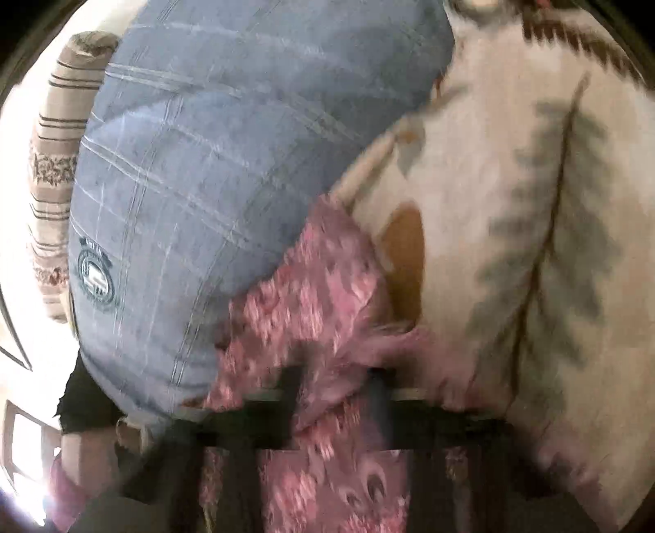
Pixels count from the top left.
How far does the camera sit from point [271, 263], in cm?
29.6 centimeters
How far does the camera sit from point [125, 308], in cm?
33.3 centimeters
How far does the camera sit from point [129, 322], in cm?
34.8 centimeters
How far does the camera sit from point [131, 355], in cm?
38.0 centimeters
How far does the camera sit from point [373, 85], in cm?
19.3 centimeters
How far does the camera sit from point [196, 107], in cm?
19.4 centimeters
